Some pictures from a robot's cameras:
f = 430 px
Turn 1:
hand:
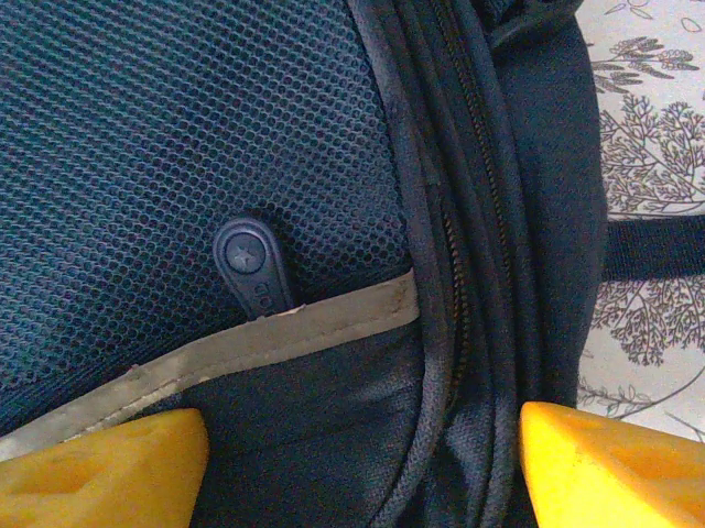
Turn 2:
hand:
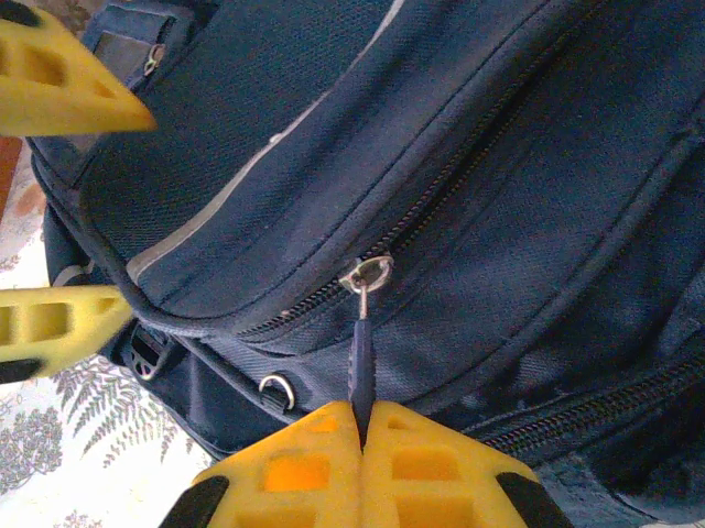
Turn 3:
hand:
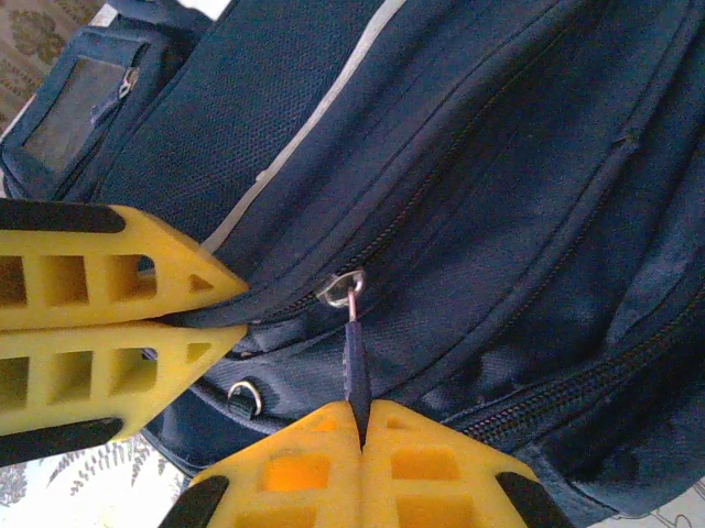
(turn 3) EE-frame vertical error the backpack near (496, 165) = Up by 4.5 centimeters
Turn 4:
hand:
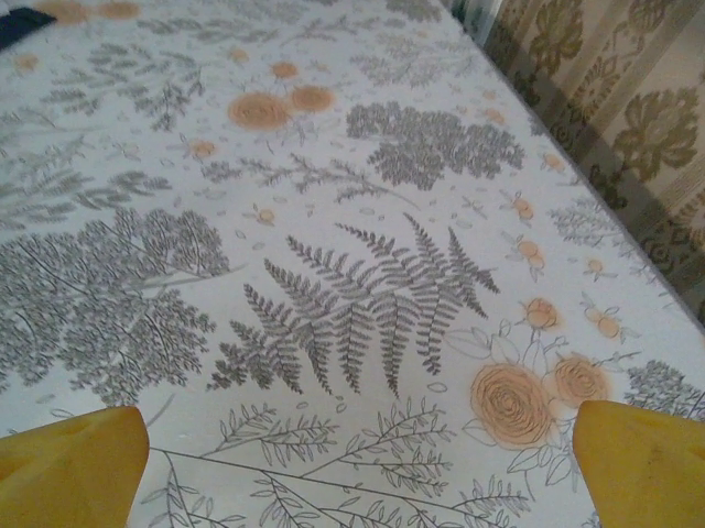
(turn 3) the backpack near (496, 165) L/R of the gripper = Right
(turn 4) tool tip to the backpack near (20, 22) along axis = 27.9 centimeters
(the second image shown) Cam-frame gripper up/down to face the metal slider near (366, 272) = Up
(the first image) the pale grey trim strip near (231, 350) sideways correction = Left by 2.7 centimeters
